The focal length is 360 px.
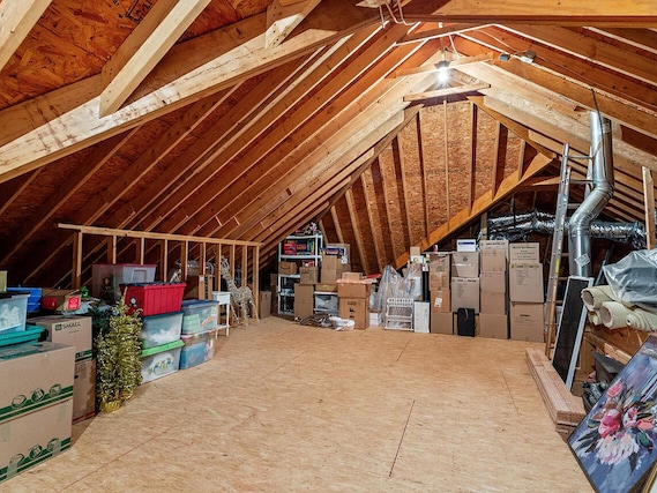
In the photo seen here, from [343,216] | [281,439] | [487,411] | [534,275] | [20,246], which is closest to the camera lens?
[281,439]

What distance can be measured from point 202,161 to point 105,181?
3.09 feet

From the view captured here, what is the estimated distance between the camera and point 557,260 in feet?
12.6

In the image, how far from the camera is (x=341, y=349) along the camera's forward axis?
186 inches

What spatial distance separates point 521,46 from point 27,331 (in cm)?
462

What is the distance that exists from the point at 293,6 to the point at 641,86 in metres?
2.78

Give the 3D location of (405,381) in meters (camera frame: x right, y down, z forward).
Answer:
(0.75, 1.31, 3.44)

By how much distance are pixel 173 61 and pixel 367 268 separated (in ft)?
21.1

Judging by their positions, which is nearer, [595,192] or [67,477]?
[67,477]

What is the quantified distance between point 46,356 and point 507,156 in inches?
255

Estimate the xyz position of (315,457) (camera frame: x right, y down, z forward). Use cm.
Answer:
(-7, 124, 209)

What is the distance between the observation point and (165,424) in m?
2.51

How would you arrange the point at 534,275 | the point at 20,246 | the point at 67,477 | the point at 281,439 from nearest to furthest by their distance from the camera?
the point at 67,477, the point at 281,439, the point at 20,246, the point at 534,275

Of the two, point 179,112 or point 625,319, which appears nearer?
point 625,319

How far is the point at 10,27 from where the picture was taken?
145 centimetres

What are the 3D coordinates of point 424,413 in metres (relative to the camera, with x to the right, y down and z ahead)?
(0.73, 1.27, 2.70)

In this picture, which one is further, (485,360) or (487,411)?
(485,360)

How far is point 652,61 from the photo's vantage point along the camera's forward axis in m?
2.46

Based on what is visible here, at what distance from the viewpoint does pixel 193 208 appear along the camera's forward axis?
4.68 m

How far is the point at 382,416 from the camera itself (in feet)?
8.75

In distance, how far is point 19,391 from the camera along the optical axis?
1.92m

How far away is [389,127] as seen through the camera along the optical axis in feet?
17.0

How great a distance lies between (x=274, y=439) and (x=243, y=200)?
351cm
